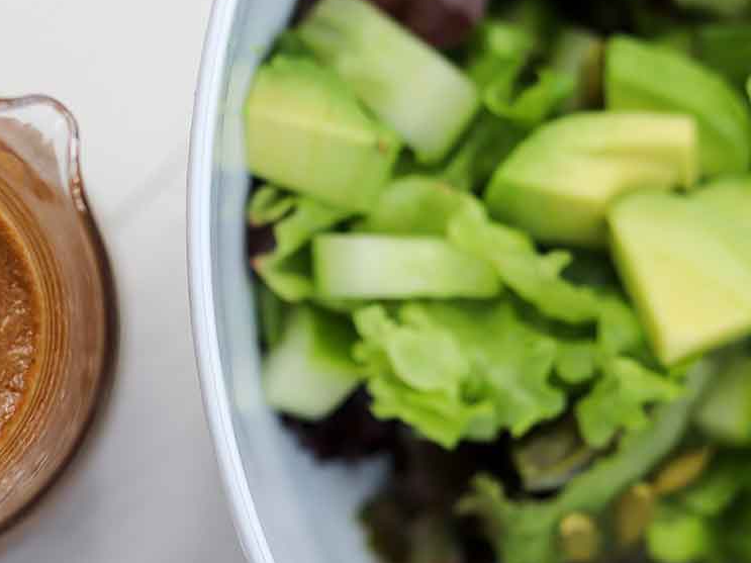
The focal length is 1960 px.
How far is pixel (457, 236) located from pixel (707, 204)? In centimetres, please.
3.6 centimeters.
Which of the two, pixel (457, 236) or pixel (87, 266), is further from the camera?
Pixel (87, 266).
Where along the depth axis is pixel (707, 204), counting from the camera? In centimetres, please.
27.7 centimeters.
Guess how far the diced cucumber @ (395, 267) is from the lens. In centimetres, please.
27.6 centimeters.
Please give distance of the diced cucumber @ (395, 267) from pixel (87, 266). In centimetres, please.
8.9 centimeters.
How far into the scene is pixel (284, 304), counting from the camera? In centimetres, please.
28.6 centimeters.
